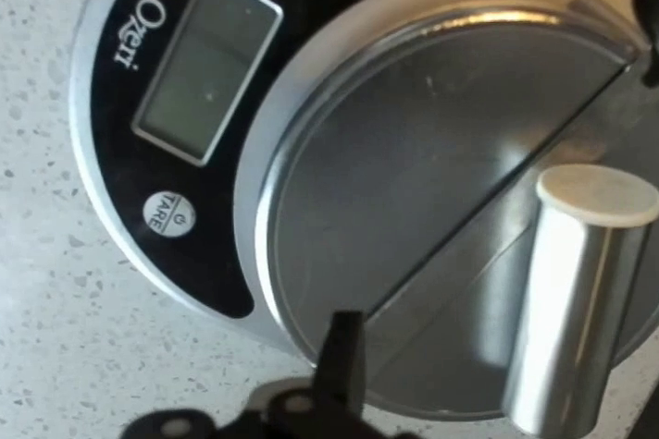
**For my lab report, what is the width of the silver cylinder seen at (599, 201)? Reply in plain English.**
I'd estimate 2.9 centimetres.

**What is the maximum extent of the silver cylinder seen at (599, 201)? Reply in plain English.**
8.6 centimetres or so.

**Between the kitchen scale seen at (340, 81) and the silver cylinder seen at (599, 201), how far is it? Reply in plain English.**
Straight line: 7.8 centimetres.

